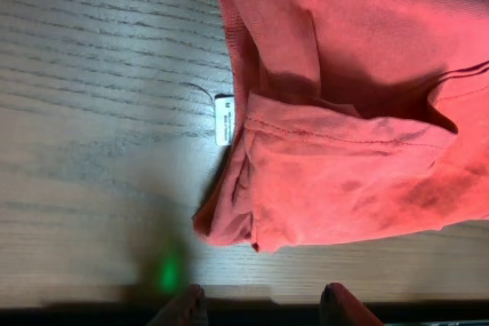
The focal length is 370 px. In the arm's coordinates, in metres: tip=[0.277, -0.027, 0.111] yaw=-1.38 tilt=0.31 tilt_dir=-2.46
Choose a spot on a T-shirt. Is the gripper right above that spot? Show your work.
T-shirt: at (430, 84)
Spot straight below the gripper: (228, 78)
Error right in the image: about 0.101 m
Error up in the image: about -0.002 m
Image right, in the arm's axes = (cos(yaw), sin(yaw)) = (cos(-1.38), sin(-1.38)) = (0.190, -0.982)
Image up, in the arm's axes = (-sin(yaw), cos(yaw)) = (0.982, 0.190)
Move = error right * image right + error up * image up = 0.101 * (0.190, -0.982) + (-0.002) * (0.982, 0.190) = (0.017, -0.100) m
Target = tip + move = (0.277, -0.027) + (0.017, -0.100) = (0.294, -0.127) m
Distance to move = sqrt(0.017^2 + (-0.100)^2) = 0.101 m
Lined up (within 0.02 m)? 0.101 >= 0.02, so no
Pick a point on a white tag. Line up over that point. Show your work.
White tag: at (224, 101)
Spot straight below the gripper: (228, 78)
Error right in the image: about -0.002 m
Error up in the image: about -0.015 m
Image right, in the arm's axes = (cos(yaw), sin(yaw)) = (cos(-1.38), sin(-1.38)) = (0.190, -0.982)
Image up, in the arm's axes = (-sin(yaw), cos(yaw)) = (0.982, 0.190)
Move = error right * image right + error up * image up = -0.002 * (0.190, -0.982) + (-0.015) * (0.982, 0.190) = (-0.015, -0.001) m
Target = tip + move = (0.277, -0.027) + (-0.015, -0.001) = (0.262, -0.028) m
Distance to move = sqrt((-0.015)^2 + (-0.001)^2) = 0.015 m
Lined up to begin with (within 0.02 m)? 0.015 < 0.02, so yes
